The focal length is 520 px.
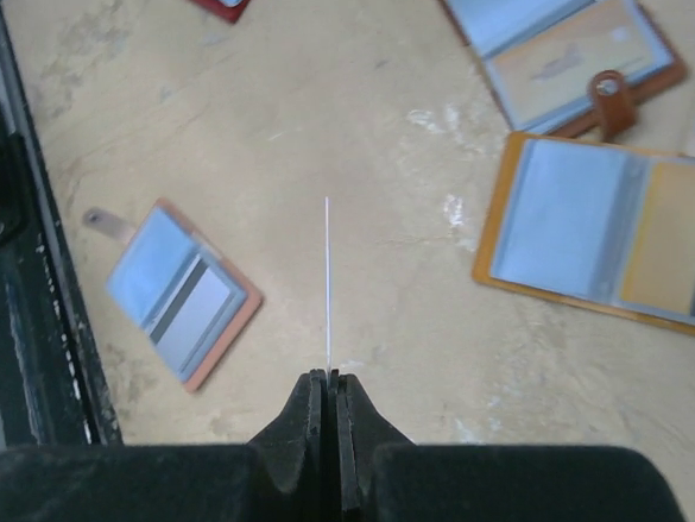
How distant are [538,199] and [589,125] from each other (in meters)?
0.057

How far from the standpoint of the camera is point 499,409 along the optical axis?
33.2 centimetres

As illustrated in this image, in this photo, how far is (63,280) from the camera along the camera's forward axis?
0.537 metres

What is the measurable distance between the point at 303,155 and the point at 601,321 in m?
0.257

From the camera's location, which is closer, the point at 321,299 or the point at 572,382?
the point at 572,382

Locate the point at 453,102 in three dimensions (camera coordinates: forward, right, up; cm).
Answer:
(38.3, 7.8, 11.6)

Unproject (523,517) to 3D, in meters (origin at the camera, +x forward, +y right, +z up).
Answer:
(0.030, 0.010, -0.015)

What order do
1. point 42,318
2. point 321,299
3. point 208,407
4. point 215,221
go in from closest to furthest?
point 321,299, point 208,407, point 215,221, point 42,318

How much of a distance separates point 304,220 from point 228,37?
21.1 cm

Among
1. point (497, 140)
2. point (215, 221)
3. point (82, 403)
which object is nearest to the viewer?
point (497, 140)

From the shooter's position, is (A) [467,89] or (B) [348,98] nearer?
(A) [467,89]

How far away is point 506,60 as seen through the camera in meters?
0.362

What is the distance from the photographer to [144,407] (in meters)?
0.459

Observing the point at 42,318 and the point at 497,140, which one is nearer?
the point at 497,140

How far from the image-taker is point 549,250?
327 mm

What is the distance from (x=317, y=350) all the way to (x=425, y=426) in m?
0.099

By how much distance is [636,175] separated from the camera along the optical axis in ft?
1.029

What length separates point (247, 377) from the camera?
1.367 ft

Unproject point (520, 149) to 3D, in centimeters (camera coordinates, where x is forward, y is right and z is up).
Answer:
(34.6, 11.5, 7.4)

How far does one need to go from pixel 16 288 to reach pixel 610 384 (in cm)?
58.3

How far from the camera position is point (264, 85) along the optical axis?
1.519 feet

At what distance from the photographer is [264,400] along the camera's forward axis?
40.6 cm

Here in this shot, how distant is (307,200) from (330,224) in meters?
0.032
